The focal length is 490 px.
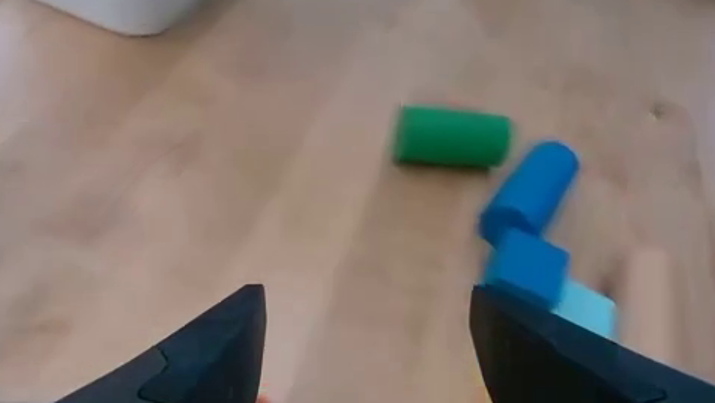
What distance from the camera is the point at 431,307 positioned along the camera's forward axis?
230 mm

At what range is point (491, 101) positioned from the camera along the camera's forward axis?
33.2 centimetres

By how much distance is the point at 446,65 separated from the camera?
347 mm

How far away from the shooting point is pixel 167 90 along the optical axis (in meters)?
0.285

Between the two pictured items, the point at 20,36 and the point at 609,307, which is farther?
the point at 20,36

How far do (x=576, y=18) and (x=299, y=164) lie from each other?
28.7 cm

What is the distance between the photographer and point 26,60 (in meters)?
0.279

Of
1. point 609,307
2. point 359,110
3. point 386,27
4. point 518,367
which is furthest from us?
point 386,27

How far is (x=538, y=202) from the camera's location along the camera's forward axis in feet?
0.802

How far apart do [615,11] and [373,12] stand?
0.215 m

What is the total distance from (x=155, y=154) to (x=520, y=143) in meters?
0.216

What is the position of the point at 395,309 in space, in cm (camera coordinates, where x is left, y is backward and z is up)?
(-1.7, -22.6, -5.0)

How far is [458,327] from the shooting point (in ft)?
0.741

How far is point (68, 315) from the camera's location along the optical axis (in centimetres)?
19.4

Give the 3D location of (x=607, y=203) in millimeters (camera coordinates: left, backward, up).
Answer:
(-144, -293, -2)

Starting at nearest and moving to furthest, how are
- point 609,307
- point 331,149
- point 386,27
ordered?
point 609,307
point 331,149
point 386,27

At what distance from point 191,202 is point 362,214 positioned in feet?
0.288

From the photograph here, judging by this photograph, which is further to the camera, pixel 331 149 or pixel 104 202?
pixel 331 149

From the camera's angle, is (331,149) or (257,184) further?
(331,149)

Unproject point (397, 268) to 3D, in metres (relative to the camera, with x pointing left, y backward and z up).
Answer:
(-0.019, -0.239, -0.033)

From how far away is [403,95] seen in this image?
320 mm

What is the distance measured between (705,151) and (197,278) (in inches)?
13.15

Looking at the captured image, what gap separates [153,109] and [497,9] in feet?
0.922
